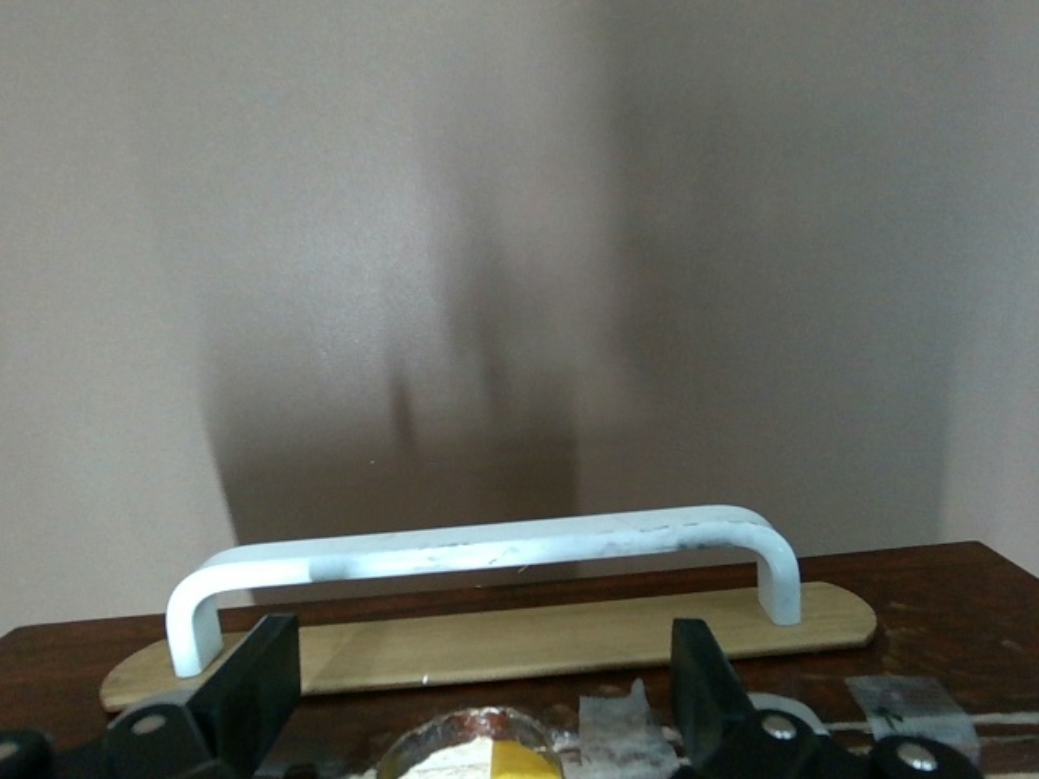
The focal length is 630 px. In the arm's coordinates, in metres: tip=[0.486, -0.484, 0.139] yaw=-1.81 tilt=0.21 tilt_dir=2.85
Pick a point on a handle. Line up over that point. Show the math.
Handle: at (487, 552)
Where the gripper would land: (505, 436)
Offset right in the image ≈ 0.001 m
Offset up in the image ≈ 0.020 m, ignoring height (the point only appears below the landing spot because of the viewpoint)
Image right, in the arm's axes = (cos(yaw), sin(yaw)) = (cos(-1.81), sin(-1.81)) = (-0.237, -0.972)
Image up, in the arm's axes = (-sin(yaw), cos(yaw)) = (0.972, -0.237)
Move = offset right · image right + offset up · image up = 0.001 · (-0.237, -0.972) + 0.020 · (0.972, -0.237) = (0.019, -0.006) m
Target = tip + move = (0.486, -0.484) + (0.019, -0.006) = (0.505, -0.490) m
Distance to move = √(0.019² + (-0.006)²) = 0.01992 m
Lined up before the move (within 0.02 m)? 0.01992 < 0.02, so yes
